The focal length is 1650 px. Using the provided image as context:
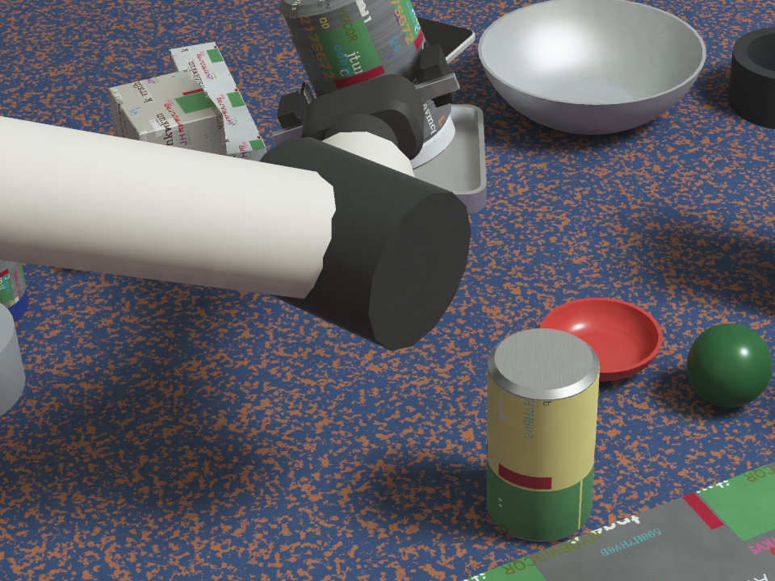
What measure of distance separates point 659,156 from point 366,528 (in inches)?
19.49

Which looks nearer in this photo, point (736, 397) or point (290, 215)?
point (290, 215)

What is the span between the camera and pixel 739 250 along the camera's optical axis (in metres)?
1.26

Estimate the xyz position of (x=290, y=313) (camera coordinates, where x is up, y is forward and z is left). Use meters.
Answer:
(-0.017, 1.217, 0.072)

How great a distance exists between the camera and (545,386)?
94.9cm

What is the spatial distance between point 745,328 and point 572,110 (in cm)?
31.2

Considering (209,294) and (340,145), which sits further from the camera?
(209,294)

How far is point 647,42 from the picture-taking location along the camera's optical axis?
147.2 centimetres

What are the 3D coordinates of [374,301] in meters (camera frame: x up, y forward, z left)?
(-0.006, 0.902, 0.007)

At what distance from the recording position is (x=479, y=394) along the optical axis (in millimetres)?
1134

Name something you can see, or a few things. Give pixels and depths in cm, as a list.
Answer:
- ball [729,365]: 107.9 cm

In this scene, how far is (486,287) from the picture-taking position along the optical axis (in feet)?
4.05

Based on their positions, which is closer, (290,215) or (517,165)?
(290,215)

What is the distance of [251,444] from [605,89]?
54.1cm

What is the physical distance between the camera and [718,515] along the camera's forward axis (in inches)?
39.31

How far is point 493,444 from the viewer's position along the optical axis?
99.1 centimetres

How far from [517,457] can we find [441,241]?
0.14m

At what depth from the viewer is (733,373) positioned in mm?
1079
